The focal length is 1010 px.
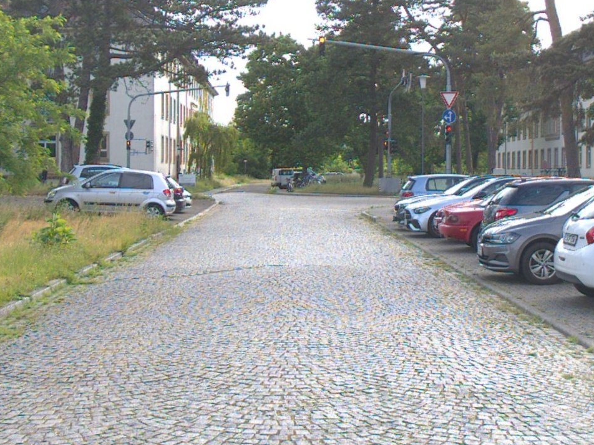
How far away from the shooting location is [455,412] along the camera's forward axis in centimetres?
672

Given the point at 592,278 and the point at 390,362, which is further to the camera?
the point at 592,278

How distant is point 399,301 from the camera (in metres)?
12.2

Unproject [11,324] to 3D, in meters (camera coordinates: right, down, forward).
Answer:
(-3.03, 1.03, 10.83)

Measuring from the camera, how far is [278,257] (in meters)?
18.3

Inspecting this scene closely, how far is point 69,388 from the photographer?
7341 mm

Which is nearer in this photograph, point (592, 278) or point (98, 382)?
point (98, 382)

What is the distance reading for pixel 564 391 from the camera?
7601mm

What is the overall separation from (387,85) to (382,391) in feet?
228

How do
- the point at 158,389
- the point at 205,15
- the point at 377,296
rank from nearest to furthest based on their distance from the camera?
the point at 158,389
the point at 377,296
the point at 205,15

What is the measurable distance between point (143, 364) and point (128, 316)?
2740 mm

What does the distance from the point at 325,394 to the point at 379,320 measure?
3.49 m

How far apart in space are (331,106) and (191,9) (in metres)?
22.0

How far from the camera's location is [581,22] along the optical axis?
100 feet

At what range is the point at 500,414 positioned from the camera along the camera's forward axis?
672cm

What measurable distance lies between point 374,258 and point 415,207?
712cm

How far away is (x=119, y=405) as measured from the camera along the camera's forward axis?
680 centimetres

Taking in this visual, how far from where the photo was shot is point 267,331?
9623mm

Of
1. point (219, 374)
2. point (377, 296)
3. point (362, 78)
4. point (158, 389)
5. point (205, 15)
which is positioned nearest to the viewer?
point (158, 389)

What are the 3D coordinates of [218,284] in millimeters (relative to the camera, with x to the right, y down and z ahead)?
(-1070, 804, 13754)

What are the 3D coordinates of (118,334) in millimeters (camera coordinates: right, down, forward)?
(-1710, 1024, 9745)

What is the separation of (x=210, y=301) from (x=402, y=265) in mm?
5871

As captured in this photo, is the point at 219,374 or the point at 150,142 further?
the point at 150,142
